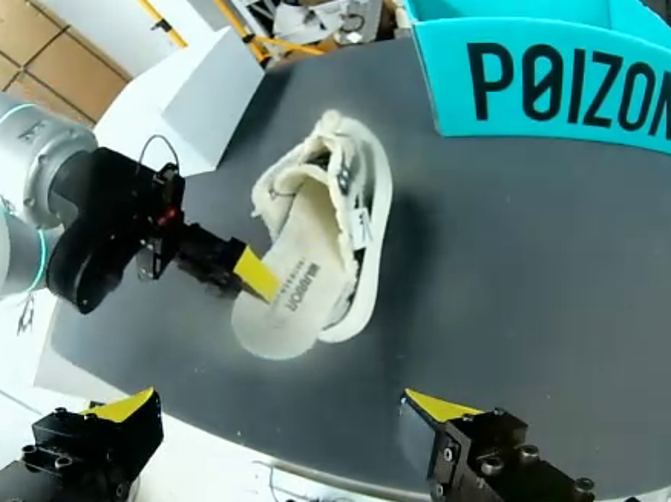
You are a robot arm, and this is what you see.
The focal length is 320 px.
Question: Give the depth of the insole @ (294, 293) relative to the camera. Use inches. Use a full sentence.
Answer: Relative to the camera, the insole @ (294, 293) sits at a depth of 9.4 inches.

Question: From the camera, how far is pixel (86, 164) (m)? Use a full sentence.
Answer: Pixel (86, 164) lies at roughly 0.180 metres from the camera.

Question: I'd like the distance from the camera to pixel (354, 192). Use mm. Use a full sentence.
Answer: Pixel (354, 192) is at a depth of 289 millimetres.

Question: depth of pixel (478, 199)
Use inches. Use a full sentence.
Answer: Measured from the camera, pixel (478, 199) is 12.5 inches away.

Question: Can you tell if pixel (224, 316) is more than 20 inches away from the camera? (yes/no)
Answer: no

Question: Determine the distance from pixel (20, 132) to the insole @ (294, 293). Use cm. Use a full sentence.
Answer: As the crow flies, pixel (20, 132) to the insole @ (294, 293) is 25.9 centimetres.

